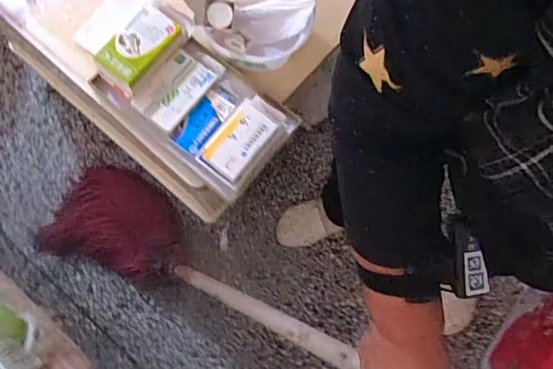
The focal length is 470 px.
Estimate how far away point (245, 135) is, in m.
0.694
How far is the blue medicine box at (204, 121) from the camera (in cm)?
73.3
